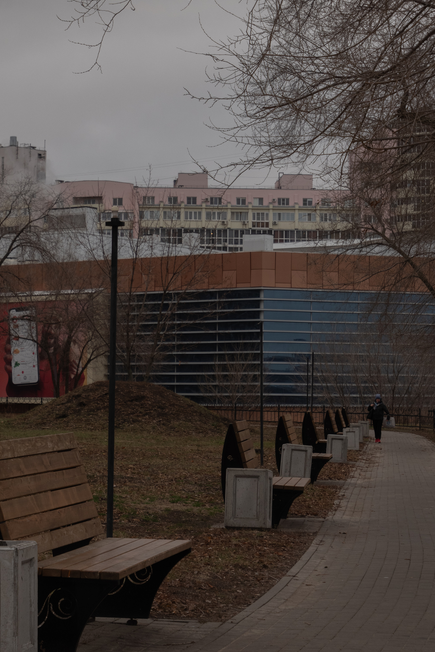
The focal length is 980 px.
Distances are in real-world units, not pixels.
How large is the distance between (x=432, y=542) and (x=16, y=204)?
1354 inches

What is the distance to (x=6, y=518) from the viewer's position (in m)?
5.38

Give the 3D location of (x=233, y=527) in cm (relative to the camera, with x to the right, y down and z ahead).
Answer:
(18, 228, 1112)

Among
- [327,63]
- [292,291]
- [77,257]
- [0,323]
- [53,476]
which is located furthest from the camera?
[292,291]

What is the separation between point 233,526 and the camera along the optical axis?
1111 centimetres

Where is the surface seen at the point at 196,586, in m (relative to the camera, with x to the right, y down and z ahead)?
(-0.17, 2.10, 7.90)

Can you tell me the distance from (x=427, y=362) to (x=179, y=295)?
50.9 feet

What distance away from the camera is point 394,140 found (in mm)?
9420

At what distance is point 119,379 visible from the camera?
49610 mm

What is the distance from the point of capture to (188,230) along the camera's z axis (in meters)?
63.7

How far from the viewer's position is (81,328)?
178 ft

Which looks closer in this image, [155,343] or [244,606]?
[244,606]

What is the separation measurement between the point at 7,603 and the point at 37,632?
464 millimetres

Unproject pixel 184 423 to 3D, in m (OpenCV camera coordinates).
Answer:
(-1.00, 2.92, 29.58)

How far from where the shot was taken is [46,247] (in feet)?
138

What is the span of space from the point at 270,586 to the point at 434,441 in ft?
102

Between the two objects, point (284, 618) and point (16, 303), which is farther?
point (16, 303)

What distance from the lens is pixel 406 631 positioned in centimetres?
655

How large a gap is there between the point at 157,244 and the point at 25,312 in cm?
941

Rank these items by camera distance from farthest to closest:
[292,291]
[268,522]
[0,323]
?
[292,291] → [0,323] → [268,522]

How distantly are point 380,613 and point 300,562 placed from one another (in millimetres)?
2284

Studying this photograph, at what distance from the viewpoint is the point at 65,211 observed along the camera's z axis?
53071mm
